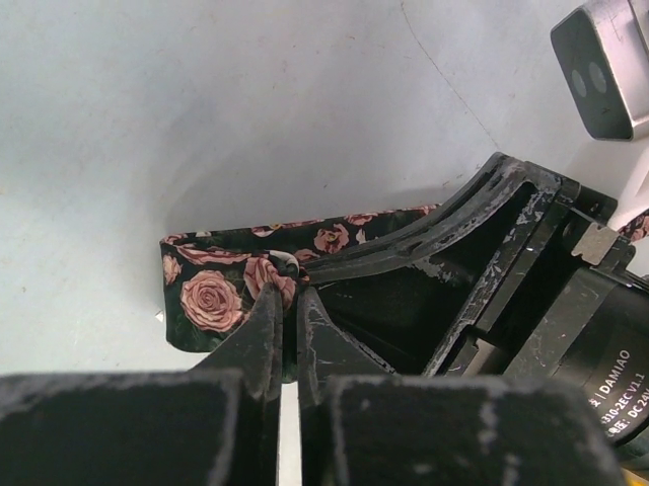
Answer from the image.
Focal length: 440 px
[request] Please compare the spot at (134, 367) and the spot at (513, 75) and say which is nearer to the camera. Answer in a sentence.
[reply] Measured from the camera, the closer of the spot at (134, 367) and the spot at (513, 75) is the spot at (134, 367).
[request] Estimate the camera's range to the spot at (452, 250). Answer in a sentence.
[reply] Along the camera's viewing axis, the spot at (452, 250) is 5.2 inches out.
[request] Using depth, how far is the spot at (452, 250) from the spot at (457, 57)? Answer in a sentence.
[reply] The real-world distance between the spot at (452, 250) and the spot at (457, 57) is approximately 5.8 inches.
